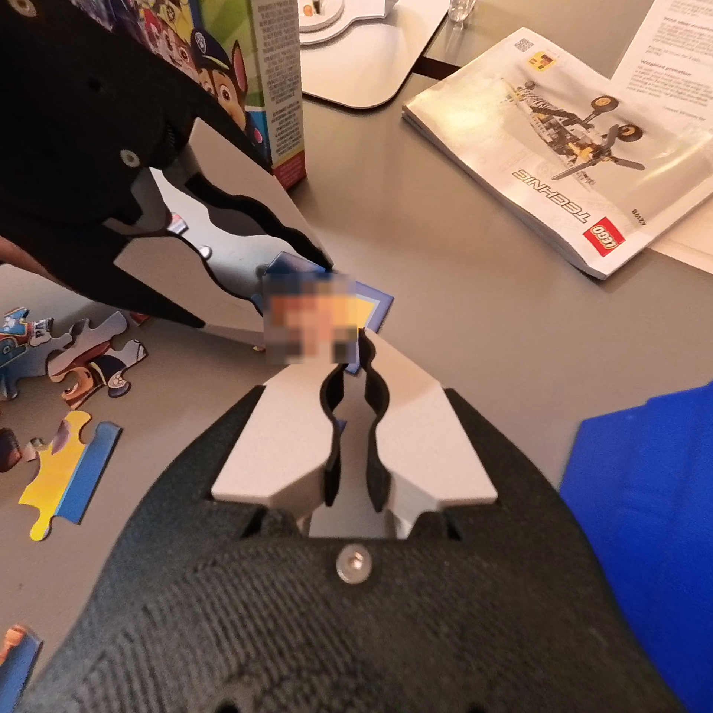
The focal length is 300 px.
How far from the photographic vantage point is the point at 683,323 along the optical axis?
18.1cm

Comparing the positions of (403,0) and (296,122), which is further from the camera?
(403,0)

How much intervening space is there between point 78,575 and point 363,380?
0.653ft

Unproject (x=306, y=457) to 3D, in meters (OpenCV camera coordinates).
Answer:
(-0.012, 0.024, 0.072)

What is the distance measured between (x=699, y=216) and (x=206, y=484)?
31.5 centimetres

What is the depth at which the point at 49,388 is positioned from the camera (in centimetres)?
20.4

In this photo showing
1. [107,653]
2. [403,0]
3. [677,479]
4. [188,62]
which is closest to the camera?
[107,653]

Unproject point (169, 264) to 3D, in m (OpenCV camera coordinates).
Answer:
(-0.079, -0.039, 0.127)

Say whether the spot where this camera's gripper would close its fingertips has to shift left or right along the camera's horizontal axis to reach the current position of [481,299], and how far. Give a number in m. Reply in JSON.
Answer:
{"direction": "right", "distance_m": 0.082}

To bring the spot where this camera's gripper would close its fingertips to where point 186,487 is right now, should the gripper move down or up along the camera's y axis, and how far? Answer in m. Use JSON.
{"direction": "down", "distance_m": 0.043}

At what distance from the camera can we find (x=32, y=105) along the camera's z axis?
0.310 ft

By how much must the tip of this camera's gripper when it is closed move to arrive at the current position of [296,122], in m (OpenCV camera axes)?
(-0.040, -0.140, 0.045)

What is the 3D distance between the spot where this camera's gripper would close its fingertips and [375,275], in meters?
0.070

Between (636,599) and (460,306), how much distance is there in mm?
151

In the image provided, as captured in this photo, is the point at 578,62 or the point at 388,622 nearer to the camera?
the point at 388,622

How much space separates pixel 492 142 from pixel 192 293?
0.234m

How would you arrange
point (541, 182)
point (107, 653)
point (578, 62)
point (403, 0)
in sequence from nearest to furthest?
point (107, 653) → point (541, 182) → point (578, 62) → point (403, 0)

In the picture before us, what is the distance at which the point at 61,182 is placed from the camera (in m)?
0.100

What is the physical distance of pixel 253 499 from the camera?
6.3cm

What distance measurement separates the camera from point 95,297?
0.112 meters

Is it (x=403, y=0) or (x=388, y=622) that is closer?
(x=388, y=622)

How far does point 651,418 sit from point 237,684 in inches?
6.13

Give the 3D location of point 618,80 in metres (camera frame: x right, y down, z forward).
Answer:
(0.203, -0.214, 0.232)

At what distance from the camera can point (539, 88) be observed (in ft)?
0.751

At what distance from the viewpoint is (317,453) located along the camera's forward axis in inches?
2.89

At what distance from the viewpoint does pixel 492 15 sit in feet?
0.861

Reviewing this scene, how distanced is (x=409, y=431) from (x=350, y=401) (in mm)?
108
